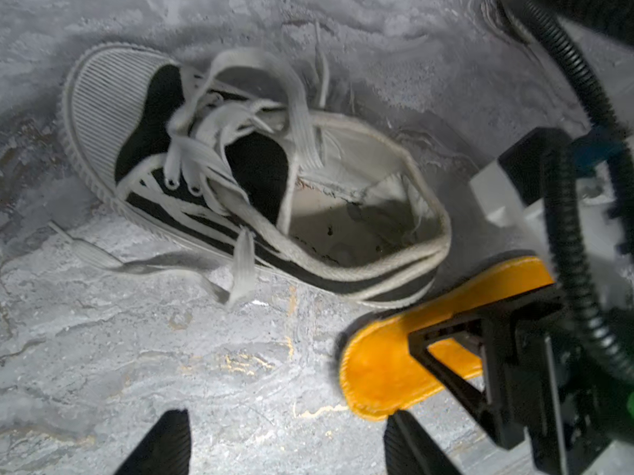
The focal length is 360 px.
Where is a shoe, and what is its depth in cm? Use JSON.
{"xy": [277, 186], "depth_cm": 17.3}
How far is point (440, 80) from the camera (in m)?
0.28
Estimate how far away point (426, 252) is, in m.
0.19
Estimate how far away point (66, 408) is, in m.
0.22
